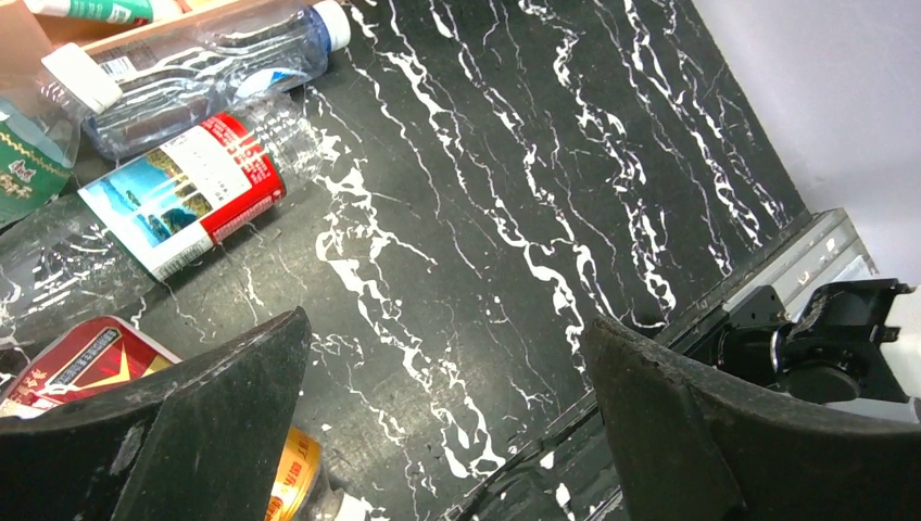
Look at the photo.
How far are the fingers' ends from the bottle @ x=106, y=241 in millimetres?
Answer: ~213 mm
Forward distance along the tool axis, fingertips to the red label @ x=231, y=216 in millimetres?
Answer: ~114 mm
Is the target, the red label @ x=231, y=216, left or right of where the fingers are?
Answer: left
